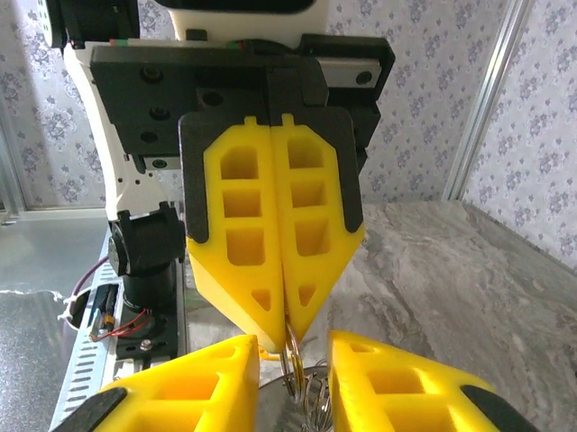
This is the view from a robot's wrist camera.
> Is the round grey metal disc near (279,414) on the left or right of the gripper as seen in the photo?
Hmm, left.
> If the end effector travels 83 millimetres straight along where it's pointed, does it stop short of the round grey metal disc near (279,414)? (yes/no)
yes
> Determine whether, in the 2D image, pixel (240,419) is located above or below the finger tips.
In the 2D image, pixel (240,419) is below the finger tips.
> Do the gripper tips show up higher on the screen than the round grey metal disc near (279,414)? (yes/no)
Yes.
